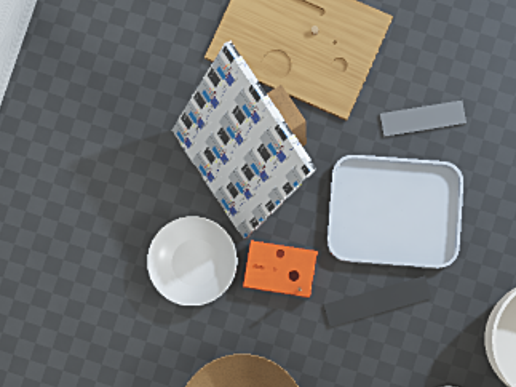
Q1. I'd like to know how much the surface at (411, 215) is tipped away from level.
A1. around 0 deg

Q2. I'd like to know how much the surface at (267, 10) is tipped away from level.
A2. around 0 deg

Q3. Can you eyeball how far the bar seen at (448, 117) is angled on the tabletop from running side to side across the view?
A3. around 9 deg

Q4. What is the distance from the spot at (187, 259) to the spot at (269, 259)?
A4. around 4 inches

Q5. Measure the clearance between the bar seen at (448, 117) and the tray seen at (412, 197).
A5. around 1 inch

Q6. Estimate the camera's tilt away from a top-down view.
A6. around 9 deg

